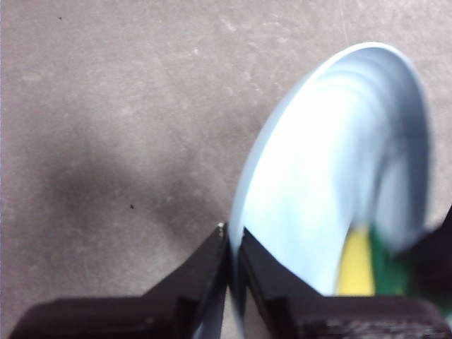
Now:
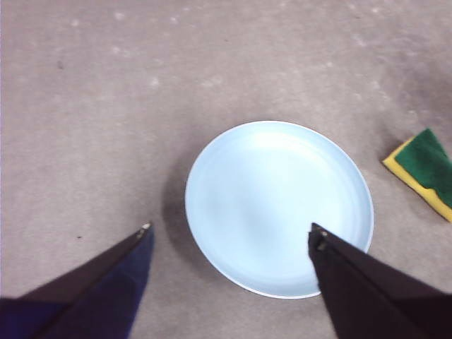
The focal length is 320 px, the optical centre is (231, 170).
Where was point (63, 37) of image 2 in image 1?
out of view
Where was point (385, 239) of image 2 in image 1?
hidden
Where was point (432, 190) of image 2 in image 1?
hidden
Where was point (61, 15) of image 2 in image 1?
out of view
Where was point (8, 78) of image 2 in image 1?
out of view
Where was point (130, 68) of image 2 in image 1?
out of view
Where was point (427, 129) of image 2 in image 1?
hidden
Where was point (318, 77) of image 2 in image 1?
[184, 67]
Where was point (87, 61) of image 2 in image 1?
out of view
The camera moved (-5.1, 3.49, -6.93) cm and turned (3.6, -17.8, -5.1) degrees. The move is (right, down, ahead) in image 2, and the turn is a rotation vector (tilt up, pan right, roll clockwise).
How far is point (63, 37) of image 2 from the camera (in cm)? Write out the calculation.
Same point in image 1: out of view, so can't triangulate
Depth by eye ~ 47.1 cm
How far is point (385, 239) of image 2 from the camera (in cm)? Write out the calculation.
Same point in image 1: hidden, so can't triangulate
Depth by eye ~ 36.5 cm
